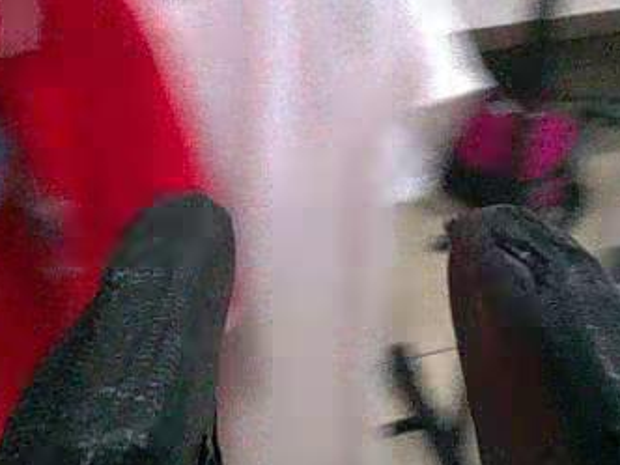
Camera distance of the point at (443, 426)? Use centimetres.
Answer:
103.4
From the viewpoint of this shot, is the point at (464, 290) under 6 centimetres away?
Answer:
no
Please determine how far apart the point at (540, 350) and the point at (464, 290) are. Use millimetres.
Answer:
23
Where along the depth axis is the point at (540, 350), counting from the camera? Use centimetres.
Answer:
7.3
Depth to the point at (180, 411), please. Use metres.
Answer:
0.064
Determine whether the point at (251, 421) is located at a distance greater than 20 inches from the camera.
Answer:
yes
